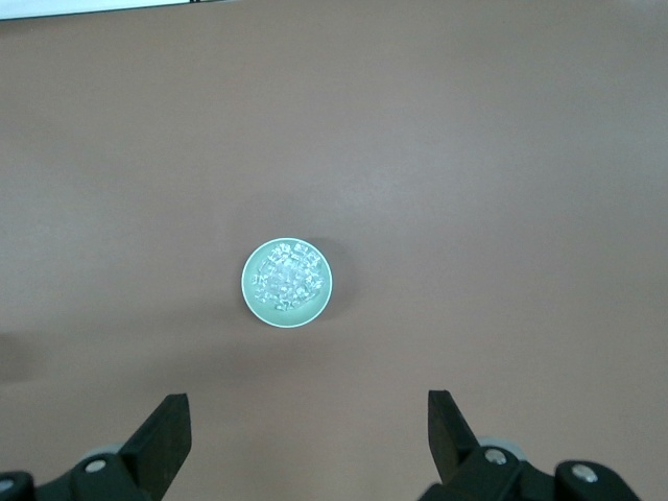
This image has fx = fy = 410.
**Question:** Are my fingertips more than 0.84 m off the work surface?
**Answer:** No

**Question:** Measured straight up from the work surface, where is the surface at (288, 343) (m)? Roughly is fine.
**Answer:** 0.00 m

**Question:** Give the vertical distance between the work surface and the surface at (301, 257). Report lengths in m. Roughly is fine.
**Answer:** 0.03 m

